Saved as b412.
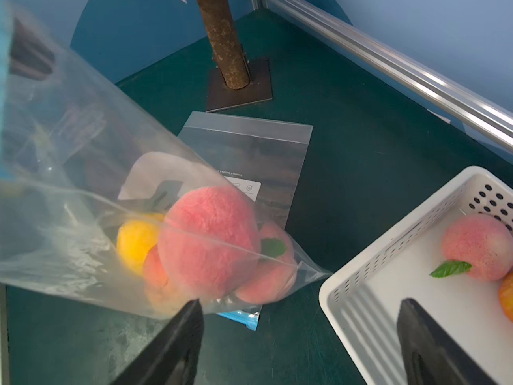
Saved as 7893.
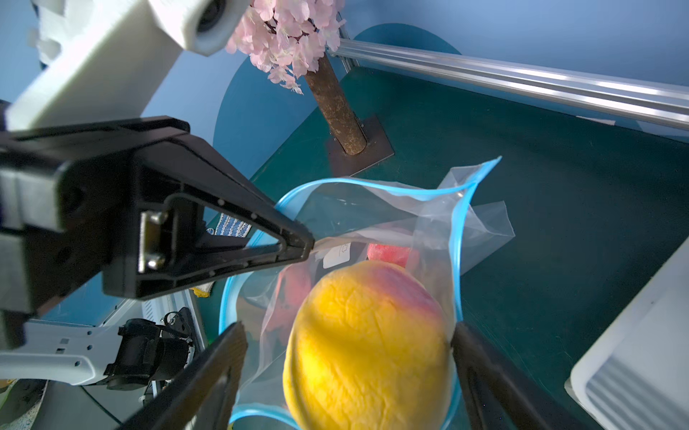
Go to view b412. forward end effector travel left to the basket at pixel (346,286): 153 millimetres
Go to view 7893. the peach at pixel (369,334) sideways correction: 9 millimetres right
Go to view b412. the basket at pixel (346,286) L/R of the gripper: Right
